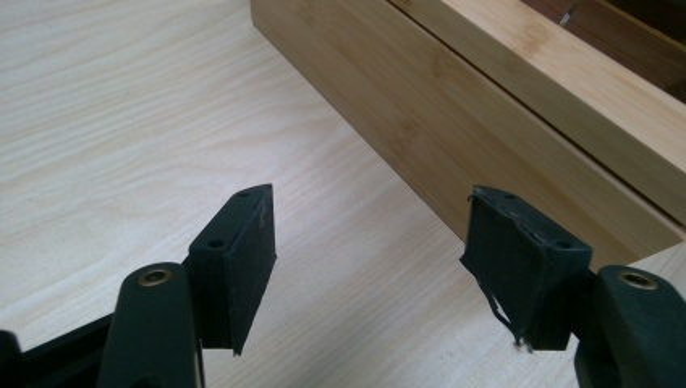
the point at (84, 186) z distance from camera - 16.1 cm
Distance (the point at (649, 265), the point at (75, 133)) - 28.9 cm
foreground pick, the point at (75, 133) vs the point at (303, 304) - the point at (303, 304)
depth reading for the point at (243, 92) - 20.0 cm
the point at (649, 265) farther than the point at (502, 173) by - 4.2 cm
